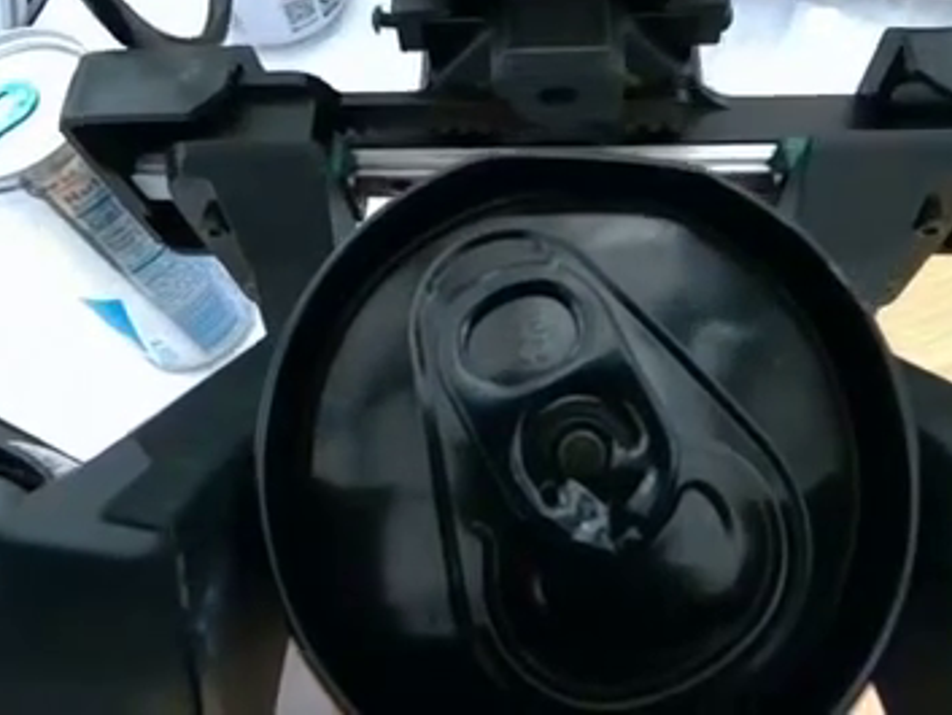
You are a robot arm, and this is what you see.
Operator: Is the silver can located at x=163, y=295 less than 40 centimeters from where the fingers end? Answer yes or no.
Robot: yes
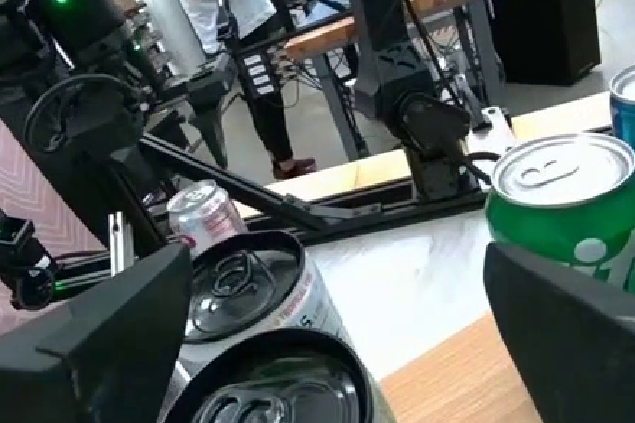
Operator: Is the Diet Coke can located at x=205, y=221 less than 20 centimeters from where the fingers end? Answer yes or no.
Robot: no
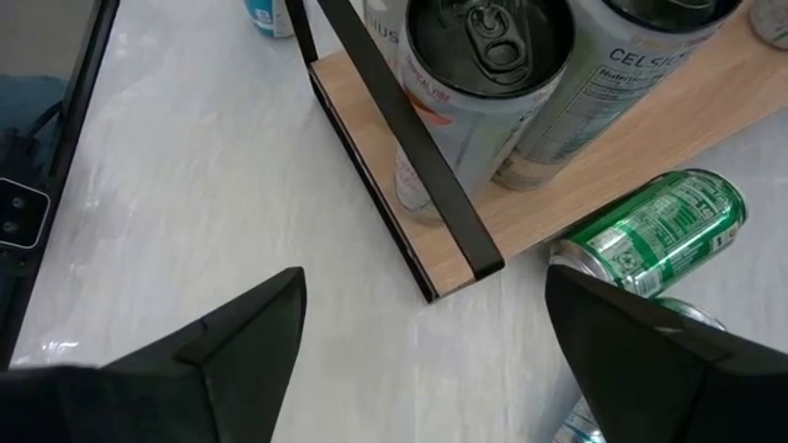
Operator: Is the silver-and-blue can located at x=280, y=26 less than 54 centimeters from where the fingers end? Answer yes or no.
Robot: yes
